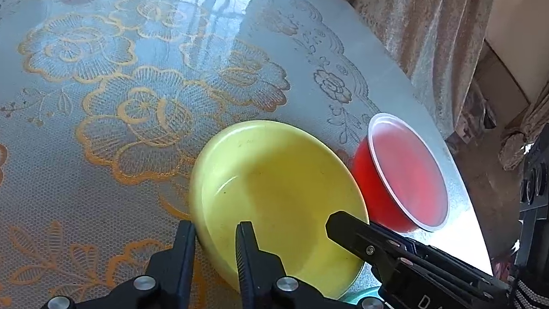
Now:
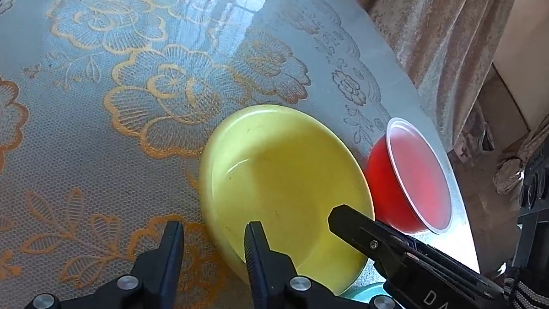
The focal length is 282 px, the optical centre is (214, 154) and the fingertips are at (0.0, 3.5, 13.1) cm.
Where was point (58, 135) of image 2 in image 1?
[35, 171]
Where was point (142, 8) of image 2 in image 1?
[112, 33]
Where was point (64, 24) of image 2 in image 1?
[36, 58]
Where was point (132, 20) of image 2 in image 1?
[102, 46]
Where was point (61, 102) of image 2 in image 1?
[36, 138]
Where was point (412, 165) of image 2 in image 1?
[401, 161]
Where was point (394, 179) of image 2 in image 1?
[378, 180]
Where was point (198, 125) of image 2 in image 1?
[170, 147]
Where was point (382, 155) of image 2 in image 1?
[365, 155]
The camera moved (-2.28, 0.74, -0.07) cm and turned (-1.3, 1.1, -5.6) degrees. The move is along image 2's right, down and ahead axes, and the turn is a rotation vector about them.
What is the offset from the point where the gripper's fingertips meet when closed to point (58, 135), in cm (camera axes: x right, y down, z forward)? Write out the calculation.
Match in image 1: (35, 171)
Lens distortion: too large to triangulate
Depth by eye ≈ 15.3 cm
Right of the camera ≈ -9.5 cm
Down from the camera ≈ -1.2 cm
Offset = (right, down, depth) - fingertips = (-9.5, -1.2, 15.3) - (0.0, 3.5, 13.1) = (-9.5, -4.7, 2.2) cm
Between the fingers? no
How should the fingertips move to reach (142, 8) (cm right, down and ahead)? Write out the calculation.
Match in image 1: (112, 33)
Lens distortion: too large to triangulate
Depth by eye ≈ 24.3 cm
Right of the camera ≈ -7.0 cm
Down from the camera ≈ -14.3 cm
Offset = (right, down, depth) - fingertips = (-7.0, -14.3, 24.3) - (0.0, 3.5, 13.1) = (-7.0, -17.8, 11.2) cm
Between the fingers? no
